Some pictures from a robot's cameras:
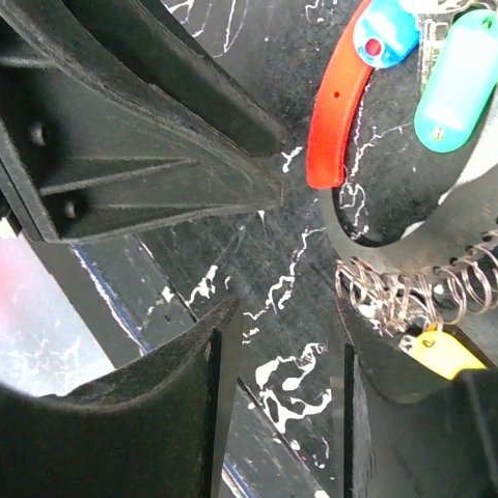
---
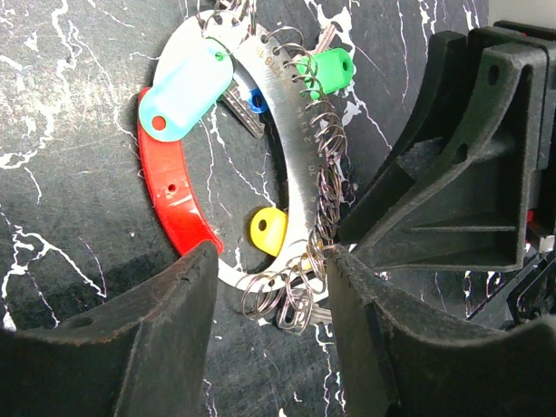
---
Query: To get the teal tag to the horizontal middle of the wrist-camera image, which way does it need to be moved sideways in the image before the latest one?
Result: left
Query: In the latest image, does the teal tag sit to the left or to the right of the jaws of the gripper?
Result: left
